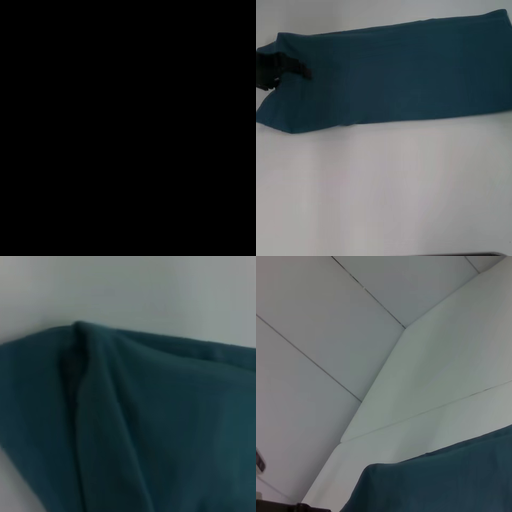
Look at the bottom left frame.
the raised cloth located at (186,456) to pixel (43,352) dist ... 0.107 m
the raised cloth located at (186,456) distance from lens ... 0.264 m
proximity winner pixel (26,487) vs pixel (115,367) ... Pixel (26,487)
